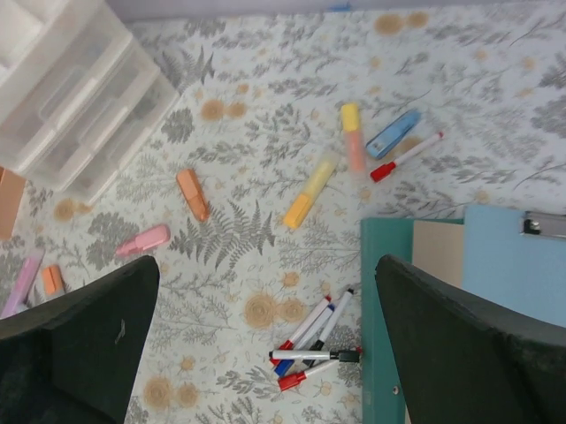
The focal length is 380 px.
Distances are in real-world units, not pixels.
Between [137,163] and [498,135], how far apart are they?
1.684 ft

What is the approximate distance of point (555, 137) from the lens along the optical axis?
0.47 meters

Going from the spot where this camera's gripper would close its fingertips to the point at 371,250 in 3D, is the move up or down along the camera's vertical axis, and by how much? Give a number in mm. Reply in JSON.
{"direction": "down", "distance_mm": 27}

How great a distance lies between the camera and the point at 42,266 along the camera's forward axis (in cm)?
58.0

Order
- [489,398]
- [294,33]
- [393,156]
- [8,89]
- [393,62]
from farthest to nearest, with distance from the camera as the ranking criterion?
[294,33] > [393,62] > [393,156] > [8,89] > [489,398]

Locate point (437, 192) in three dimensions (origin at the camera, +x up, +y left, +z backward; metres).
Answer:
(0.025, -0.193, -0.485)

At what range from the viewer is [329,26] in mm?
594

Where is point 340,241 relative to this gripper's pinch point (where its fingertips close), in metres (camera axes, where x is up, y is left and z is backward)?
(-0.018, -0.080, -0.344)

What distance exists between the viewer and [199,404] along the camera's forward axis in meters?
0.47

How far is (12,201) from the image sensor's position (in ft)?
2.02

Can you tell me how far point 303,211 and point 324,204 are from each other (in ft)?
0.10

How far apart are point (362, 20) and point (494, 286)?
421 mm

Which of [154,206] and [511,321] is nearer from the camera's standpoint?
[511,321]

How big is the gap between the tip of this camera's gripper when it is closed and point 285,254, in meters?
0.36

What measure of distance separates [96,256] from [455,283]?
491 mm

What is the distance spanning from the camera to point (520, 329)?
0.248 feet

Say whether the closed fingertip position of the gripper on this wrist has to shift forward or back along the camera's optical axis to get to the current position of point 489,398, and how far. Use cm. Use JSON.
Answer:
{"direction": "back", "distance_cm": 7.5}

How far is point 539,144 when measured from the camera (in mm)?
476

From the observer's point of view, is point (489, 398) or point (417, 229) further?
point (417, 229)

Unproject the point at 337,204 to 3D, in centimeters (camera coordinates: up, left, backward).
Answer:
(1.0, -7.1, -50.8)

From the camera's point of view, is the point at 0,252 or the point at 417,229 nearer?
the point at 417,229

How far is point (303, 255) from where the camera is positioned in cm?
49.8

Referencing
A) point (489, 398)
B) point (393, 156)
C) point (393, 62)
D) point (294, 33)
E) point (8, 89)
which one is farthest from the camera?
point (294, 33)

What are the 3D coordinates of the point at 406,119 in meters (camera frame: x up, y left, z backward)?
(0.122, -0.162, -0.511)

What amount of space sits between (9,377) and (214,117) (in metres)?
0.56

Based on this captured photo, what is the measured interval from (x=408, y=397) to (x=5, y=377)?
10.7 centimetres

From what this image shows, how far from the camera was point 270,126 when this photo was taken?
0.56m
